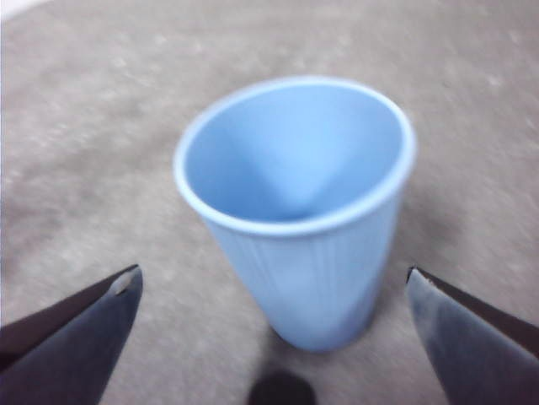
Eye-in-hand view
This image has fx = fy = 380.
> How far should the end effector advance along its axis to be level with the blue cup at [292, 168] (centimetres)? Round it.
Still 6 cm.
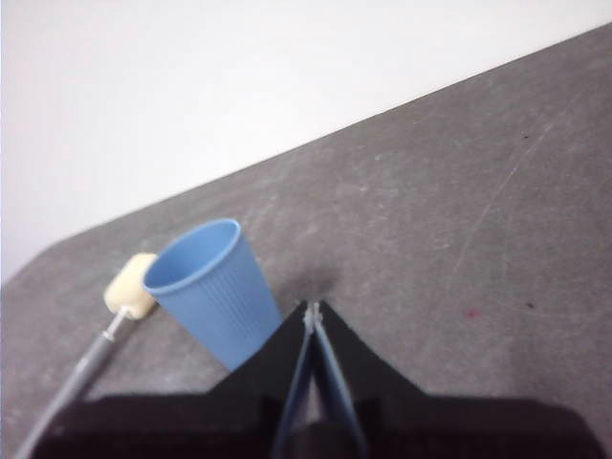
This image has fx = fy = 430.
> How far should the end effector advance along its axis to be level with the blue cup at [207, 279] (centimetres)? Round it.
Still 14 cm.
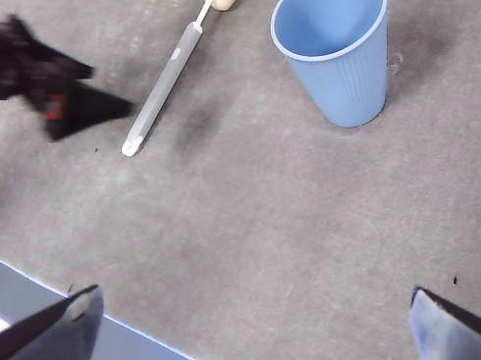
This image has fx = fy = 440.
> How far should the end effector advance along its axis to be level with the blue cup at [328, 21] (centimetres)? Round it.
Still 27 cm.
